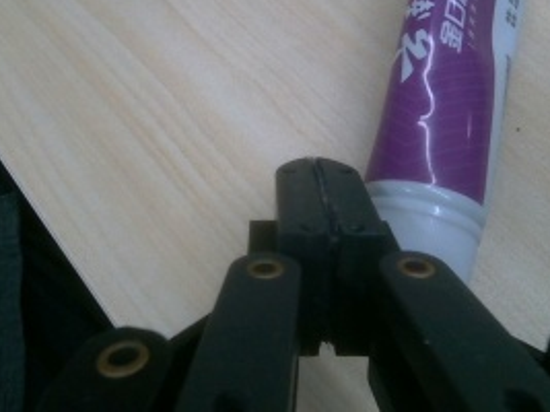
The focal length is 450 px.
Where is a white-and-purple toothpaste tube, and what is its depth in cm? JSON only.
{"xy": [437, 143], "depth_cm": 11.3}
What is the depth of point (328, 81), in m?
0.14
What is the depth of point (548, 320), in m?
0.11
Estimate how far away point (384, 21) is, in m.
0.15
